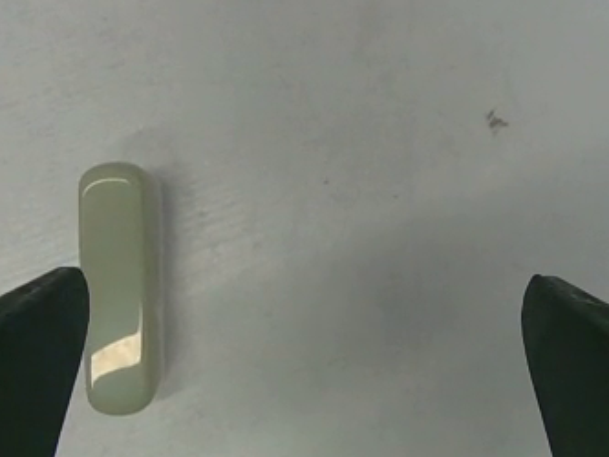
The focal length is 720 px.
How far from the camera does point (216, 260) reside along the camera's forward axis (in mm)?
342

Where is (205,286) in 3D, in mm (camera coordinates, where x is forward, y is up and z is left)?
(341, -27, 46)

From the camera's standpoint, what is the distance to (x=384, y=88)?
35.1 cm

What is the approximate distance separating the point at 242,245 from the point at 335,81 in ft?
0.301

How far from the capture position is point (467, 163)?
0.351m

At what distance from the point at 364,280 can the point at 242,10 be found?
14.4cm

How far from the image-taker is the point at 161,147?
0.343 metres

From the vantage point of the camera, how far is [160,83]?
344 mm

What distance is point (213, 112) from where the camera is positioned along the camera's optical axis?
345mm

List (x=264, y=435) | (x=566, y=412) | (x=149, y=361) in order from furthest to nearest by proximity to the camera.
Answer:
(x=264, y=435) > (x=149, y=361) > (x=566, y=412)

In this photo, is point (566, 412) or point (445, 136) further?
point (445, 136)

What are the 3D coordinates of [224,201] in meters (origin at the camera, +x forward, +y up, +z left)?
(0.343, 0.013, 0.038)

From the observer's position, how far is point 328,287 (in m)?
0.344

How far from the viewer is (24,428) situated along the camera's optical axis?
119mm

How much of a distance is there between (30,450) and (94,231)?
0.179m

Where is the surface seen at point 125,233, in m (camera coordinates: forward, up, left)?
(0.292, -0.002, 0.072)

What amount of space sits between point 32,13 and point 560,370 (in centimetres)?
30.6

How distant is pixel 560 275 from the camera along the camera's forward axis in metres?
0.351

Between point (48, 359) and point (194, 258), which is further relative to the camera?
point (194, 258)

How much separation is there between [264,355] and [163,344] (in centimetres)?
4.7

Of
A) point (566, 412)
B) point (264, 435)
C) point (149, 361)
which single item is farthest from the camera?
point (264, 435)

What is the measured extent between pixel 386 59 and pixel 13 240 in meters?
0.197

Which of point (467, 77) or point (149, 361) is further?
point (467, 77)
